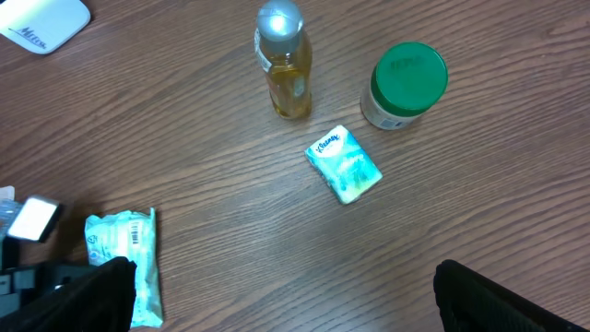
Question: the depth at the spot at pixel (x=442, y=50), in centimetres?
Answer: 35.8 centimetres.

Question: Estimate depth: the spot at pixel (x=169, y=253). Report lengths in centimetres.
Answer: 34.7 centimetres.

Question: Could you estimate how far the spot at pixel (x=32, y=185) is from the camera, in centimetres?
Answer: 36.5 centimetres.

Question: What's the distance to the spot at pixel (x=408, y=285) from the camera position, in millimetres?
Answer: 330 millimetres.

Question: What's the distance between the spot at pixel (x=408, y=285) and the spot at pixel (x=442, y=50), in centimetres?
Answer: 27.8 centimetres.

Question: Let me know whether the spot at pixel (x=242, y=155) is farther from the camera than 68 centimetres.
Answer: No.

